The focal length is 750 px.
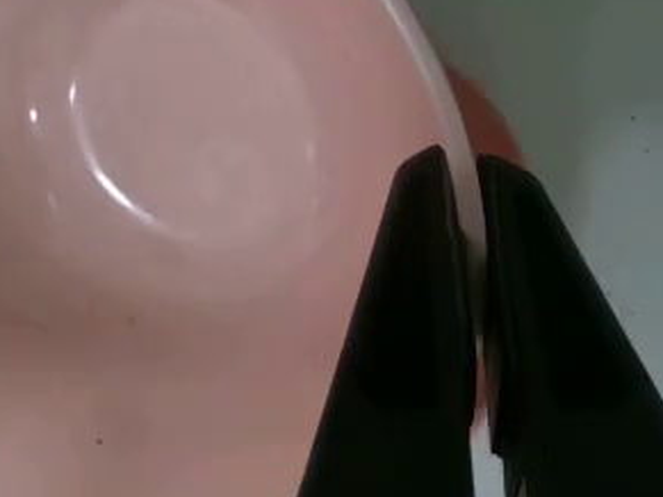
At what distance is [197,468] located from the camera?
0.167 m

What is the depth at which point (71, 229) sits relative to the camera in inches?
7.50

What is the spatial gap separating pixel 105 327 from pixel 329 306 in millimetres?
58

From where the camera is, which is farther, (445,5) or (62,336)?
(445,5)

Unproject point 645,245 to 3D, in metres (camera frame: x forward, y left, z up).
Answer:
(0.206, -0.091, 0.001)

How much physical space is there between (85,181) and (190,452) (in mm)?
71

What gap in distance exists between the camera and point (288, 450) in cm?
16.0

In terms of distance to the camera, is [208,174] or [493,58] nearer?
[208,174]

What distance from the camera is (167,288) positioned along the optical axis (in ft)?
0.618

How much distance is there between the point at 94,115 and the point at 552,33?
0.495ft

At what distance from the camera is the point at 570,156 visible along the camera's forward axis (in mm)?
225

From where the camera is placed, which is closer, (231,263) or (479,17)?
(231,263)

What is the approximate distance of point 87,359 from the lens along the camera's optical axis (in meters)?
0.184

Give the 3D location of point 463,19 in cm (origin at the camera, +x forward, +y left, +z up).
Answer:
(25.4, -4.7, 8.1)

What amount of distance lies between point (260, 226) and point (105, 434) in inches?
2.26

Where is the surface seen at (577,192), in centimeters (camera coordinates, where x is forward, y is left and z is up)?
(22.0, -7.5, 1.7)

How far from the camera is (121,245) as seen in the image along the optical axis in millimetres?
190

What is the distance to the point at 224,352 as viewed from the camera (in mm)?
180

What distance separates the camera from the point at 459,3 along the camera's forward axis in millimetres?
257

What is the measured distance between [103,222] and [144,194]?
0.042 feet
